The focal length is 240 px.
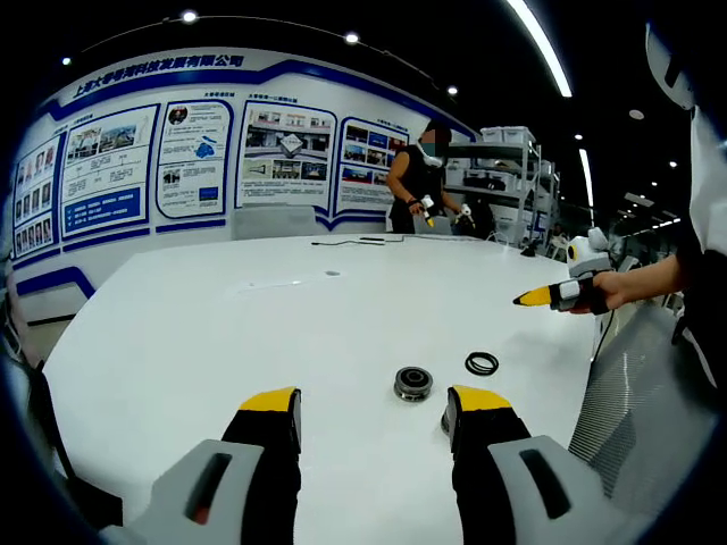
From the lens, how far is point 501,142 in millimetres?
2067

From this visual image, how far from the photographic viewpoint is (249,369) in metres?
0.247

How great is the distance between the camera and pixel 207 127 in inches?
53.43

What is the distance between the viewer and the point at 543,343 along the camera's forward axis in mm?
344

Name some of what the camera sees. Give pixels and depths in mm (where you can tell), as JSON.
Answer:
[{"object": "wheel", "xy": [411, 383], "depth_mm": 235}, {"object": "person", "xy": [423, 183], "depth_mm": 1577}, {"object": "rings", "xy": [483, 361]}]

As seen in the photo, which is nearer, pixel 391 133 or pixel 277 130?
pixel 277 130

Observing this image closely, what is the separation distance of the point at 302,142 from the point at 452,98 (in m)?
2.545

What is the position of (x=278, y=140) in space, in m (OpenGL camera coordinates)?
(-0.832, 1.248, -1.798)

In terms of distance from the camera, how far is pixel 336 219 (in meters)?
2.471

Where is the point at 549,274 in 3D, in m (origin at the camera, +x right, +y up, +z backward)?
(0.823, 0.019, -0.891)

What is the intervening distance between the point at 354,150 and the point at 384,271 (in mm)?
2094

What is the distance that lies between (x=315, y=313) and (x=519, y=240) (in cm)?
252.2

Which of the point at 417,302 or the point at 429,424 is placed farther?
the point at 417,302

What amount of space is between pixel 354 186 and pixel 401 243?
1.558 m

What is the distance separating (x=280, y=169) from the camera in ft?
6.294

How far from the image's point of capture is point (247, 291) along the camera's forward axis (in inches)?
18.17

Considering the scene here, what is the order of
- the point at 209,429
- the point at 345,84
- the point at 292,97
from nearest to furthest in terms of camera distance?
the point at 209,429 < the point at 292,97 < the point at 345,84

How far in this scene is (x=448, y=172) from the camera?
2.677 m
